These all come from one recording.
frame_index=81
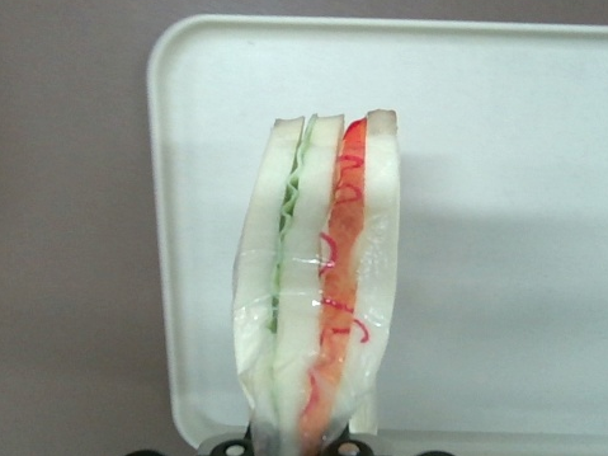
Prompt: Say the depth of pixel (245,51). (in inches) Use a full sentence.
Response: From the lens, pixel (245,51) is about 10.8 in away.

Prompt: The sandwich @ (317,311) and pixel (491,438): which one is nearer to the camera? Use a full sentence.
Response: Between the sandwich @ (317,311) and pixel (491,438), the lens is nearest to the sandwich @ (317,311).

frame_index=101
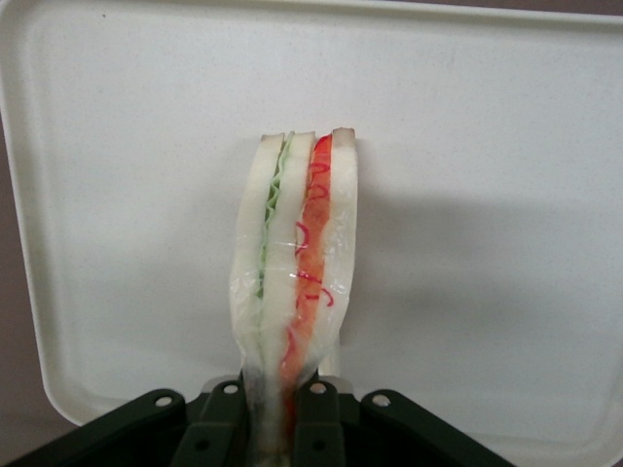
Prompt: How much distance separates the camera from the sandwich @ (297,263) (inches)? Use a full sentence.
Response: In this image, the depth of the sandwich @ (297,263) is roughly 5.6 in.

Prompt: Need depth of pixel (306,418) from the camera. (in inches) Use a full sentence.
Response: From where the picture was taken, pixel (306,418) is about 3.9 in away.

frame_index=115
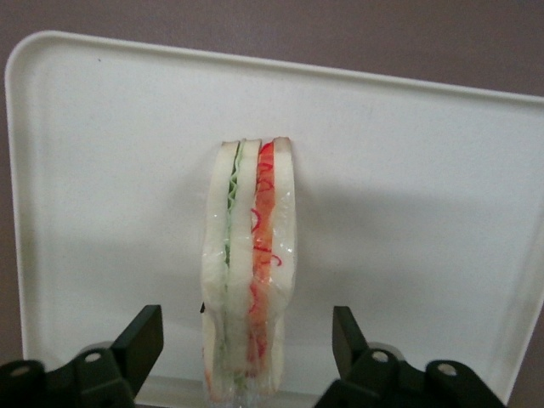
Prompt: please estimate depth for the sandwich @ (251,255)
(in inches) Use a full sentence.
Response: In camera coordinates, the sandwich @ (251,255) has a depth of 6.4 in.

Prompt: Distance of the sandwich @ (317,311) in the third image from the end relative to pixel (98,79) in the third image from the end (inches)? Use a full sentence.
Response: From pixel (98,79) in the third image from the end to the sandwich @ (317,311) in the third image from the end it is 8.5 in.

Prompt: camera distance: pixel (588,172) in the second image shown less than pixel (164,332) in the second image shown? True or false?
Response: True.

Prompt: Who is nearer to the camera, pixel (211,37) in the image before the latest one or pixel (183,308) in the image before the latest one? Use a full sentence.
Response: Measured from the camera, the closer of pixel (211,37) in the image before the latest one and pixel (183,308) in the image before the latest one is pixel (211,37) in the image before the latest one.

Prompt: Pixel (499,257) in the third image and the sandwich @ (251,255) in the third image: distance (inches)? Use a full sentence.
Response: As the crow flies, pixel (499,257) in the third image to the sandwich @ (251,255) in the third image is 7.5 in.

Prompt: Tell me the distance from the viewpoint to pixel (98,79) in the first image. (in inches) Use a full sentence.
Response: Pixel (98,79) in the first image lies at roughly 11.3 in from the camera.

